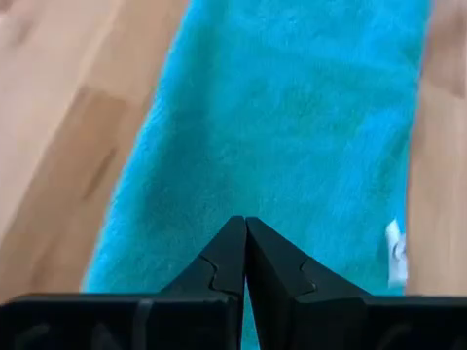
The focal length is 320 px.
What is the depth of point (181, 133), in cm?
14.8
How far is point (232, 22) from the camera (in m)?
0.17
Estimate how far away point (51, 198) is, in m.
0.13
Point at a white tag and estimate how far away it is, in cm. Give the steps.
Pixel: (396, 252)
Edge pixels: (395, 220), (398, 289)
Size in pixels = √((398 − 395)² + (289 − 220)²) = 69 px
True size ≈ 3.5 cm
Distance from the camera = focal length × true size ÷ size in pixels = 320 × 3.5 ÷ 69 = 16.2 cm
